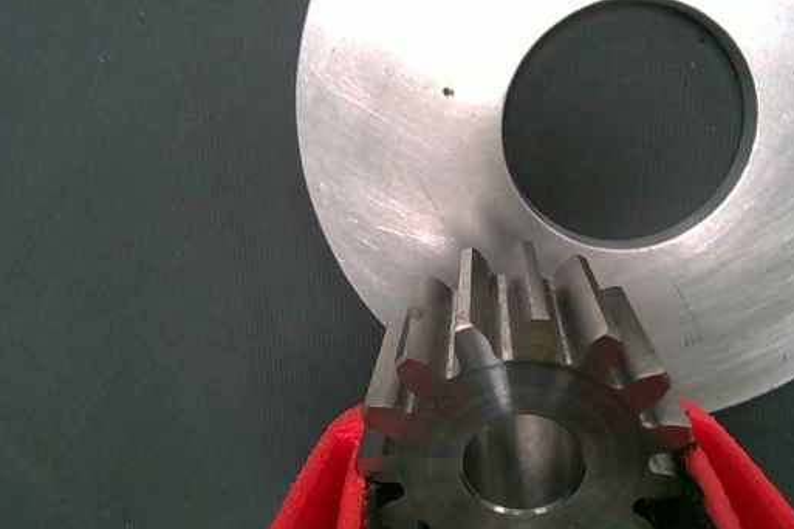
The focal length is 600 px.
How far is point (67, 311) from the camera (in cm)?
14.9
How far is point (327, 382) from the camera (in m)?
0.149
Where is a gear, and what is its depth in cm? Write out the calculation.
Position in the image: (523, 415)
Endpoints: (389, 482), (652, 350)
Size in the image = √((652 - 389)² + (482 - 350)²) = 294 px
Actual size ≈ 3.7 cm
Depth = focal length · actual size / size in the image = 600 · 3.7 / 294 = 7.6 cm
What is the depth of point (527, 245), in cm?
10.2
